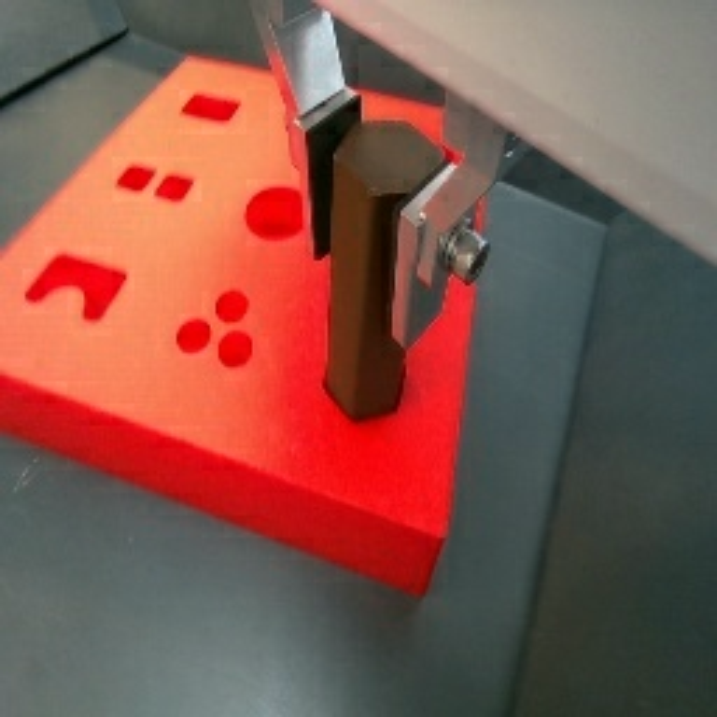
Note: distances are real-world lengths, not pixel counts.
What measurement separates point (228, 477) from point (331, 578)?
58 millimetres

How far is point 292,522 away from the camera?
0.590 feet

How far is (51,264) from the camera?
0.699 feet

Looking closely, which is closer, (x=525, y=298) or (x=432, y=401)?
(x=432, y=401)

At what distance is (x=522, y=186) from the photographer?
343mm

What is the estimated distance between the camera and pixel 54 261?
0.21 metres

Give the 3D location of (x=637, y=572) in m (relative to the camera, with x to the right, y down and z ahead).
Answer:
(0.106, 0.059, 0.159)

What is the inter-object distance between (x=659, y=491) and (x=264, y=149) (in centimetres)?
24.2

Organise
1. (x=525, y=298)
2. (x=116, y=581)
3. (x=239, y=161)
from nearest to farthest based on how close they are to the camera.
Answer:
(x=116, y=581), (x=239, y=161), (x=525, y=298)

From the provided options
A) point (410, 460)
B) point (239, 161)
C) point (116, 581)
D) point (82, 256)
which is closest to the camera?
point (410, 460)

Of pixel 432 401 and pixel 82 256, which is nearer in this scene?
pixel 432 401

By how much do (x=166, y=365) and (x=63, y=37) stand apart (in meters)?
0.39

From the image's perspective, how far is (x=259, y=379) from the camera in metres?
0.18

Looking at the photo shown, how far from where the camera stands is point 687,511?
160mm

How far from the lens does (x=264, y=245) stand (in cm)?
22.3

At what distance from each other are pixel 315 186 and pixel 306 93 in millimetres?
22

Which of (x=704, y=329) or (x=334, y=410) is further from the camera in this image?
(x=704, y=329)

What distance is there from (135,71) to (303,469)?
40.5 cm

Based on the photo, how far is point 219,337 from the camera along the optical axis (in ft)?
0.63

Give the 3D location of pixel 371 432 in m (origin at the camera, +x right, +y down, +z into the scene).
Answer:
(0.008, 0.022, 0.170)

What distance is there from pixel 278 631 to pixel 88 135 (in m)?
0.35

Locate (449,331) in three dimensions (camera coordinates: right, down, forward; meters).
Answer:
(0.045, -0.009, 0.198)

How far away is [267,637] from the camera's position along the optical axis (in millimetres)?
179
